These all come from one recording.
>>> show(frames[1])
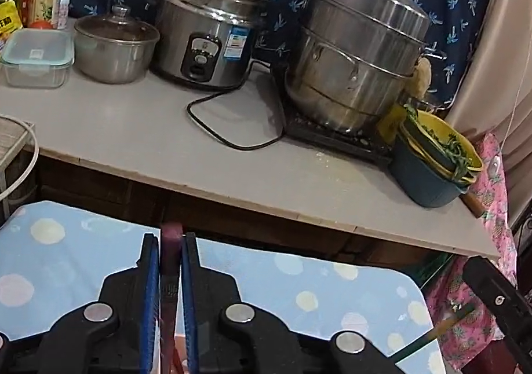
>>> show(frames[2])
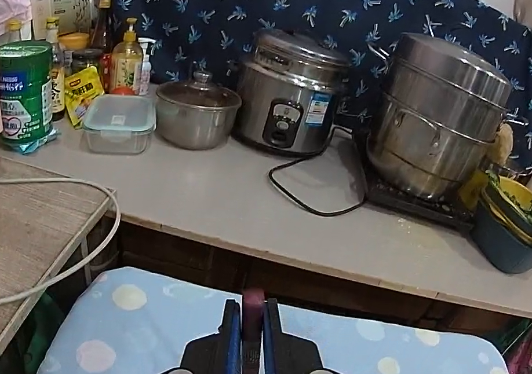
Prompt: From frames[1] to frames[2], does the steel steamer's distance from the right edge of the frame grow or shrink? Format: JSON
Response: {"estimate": "shrink"}

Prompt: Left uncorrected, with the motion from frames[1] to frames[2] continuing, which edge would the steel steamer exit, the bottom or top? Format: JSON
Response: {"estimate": "bottom"}

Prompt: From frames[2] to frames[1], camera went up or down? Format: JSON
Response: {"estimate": "down"}

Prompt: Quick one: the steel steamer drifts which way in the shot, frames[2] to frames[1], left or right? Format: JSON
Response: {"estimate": "left"}

